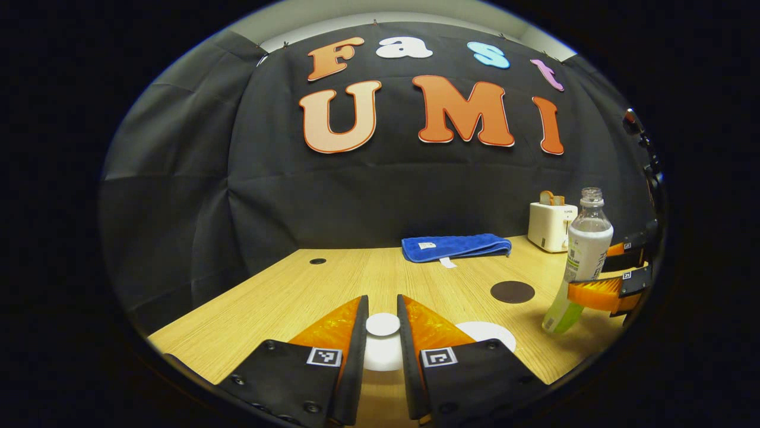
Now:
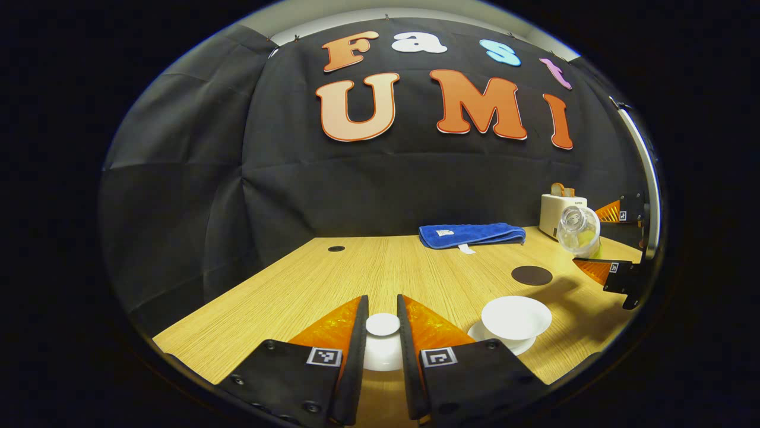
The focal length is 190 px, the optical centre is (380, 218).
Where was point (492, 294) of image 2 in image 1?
[465, 313]
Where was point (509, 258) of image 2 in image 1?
[491, 272]
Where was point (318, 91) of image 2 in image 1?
[301, 101]
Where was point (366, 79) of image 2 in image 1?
[347, 88]
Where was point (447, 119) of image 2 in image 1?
[430, 128]
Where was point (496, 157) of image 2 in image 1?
[481, 166]
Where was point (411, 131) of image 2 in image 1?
[392, 141]
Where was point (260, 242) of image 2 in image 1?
[245, 253]
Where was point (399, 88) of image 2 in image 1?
[380, 97]
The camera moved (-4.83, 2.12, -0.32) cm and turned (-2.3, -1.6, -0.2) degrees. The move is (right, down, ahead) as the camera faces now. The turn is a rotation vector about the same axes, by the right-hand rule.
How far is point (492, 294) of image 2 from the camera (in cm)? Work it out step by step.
Same point in image 1: (465, 313)
Lens distortion: too large to triangulate
Depth by eye ≈ 28.5 cm
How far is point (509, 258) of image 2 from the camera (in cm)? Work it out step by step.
Same point in image 1: (491, 272)
Lens distortion: too large to triangulate
Depth by eye ≈ 42.1 cm
